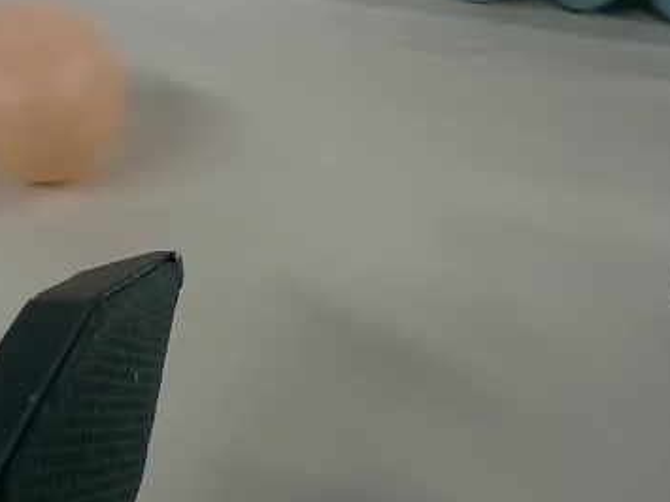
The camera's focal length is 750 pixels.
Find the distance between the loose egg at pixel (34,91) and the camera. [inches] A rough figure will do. about 6 inches
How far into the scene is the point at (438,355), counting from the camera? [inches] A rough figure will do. about 6 inches
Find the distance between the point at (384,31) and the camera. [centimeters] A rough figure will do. about 28 centimeters
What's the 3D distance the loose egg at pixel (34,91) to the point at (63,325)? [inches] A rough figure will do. about 4 inches
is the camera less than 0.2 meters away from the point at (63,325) yep
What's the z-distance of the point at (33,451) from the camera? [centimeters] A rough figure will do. about 6 centimeters
